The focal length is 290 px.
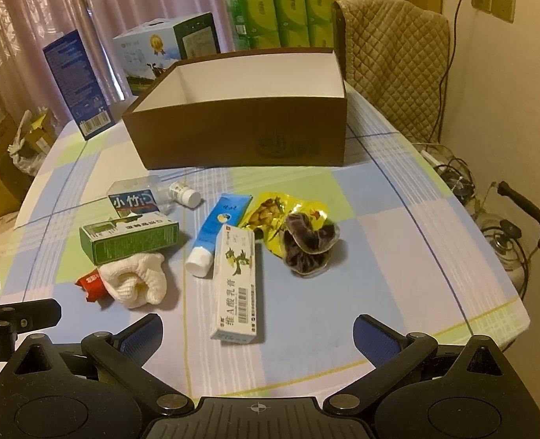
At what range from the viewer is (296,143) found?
419 millimetres

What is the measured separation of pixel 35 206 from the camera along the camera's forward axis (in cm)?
48.8

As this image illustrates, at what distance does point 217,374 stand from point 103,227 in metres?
0.21

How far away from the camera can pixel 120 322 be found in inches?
11.85

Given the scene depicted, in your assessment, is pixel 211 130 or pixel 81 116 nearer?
pixel 211 130

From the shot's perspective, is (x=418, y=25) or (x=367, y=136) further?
(x=418, y=25)

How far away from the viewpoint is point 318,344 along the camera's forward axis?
0.873 feet

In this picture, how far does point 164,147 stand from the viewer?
17.78 inches

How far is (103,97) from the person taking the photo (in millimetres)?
594

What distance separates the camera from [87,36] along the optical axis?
1.12 m

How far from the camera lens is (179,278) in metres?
0.34

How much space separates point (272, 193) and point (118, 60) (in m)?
0.67

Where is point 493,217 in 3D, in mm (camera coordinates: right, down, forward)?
(501, -17, 523)

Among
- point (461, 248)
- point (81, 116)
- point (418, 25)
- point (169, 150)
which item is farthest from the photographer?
point (418, 25)

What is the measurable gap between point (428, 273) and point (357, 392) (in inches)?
11.56

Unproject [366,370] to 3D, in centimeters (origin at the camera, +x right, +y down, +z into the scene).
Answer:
(9.4, 14.1, 24.2)

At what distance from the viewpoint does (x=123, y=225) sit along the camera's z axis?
31.7 centimetres

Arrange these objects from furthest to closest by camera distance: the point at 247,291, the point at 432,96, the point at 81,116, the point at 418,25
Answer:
the point at 432,96, the point at 418,25, the point at 81,116, the point at 247,291

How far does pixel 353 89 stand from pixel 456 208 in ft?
1.28

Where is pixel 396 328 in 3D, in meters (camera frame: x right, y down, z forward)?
(0.130, 0.108, 0.265)

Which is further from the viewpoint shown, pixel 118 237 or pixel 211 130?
pixel 211 130

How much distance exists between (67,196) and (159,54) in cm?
38.9

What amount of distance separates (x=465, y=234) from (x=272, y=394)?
0.31 meters
